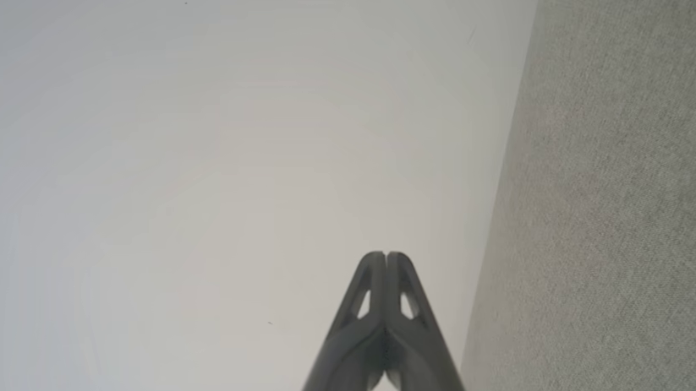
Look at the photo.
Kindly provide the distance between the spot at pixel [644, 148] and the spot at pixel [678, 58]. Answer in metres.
Roughly 0.041 metres in a straight line.

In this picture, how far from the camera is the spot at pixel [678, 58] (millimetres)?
Maybe 162 millimetres.

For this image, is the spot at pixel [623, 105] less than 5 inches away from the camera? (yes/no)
No.

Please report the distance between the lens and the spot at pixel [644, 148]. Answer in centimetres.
That's 18.3 centimetres.

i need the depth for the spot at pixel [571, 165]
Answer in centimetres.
25.5 centimetres from the camera.

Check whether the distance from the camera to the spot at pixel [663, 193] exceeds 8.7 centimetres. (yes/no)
Yes.

